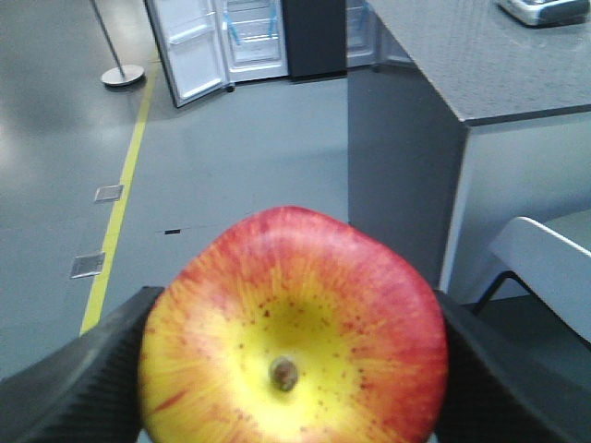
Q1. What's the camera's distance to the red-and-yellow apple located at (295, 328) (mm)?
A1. 94 mm, roughly.

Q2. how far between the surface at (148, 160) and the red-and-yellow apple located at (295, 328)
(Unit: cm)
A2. Somewhere around 237.6 cm.

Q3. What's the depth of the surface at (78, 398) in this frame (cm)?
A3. Roughly 7.0 cm.

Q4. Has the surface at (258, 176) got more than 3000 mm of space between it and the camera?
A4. no

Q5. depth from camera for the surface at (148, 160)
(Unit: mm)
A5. Estimated at 2334 mm.

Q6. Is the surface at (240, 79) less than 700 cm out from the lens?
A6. yes

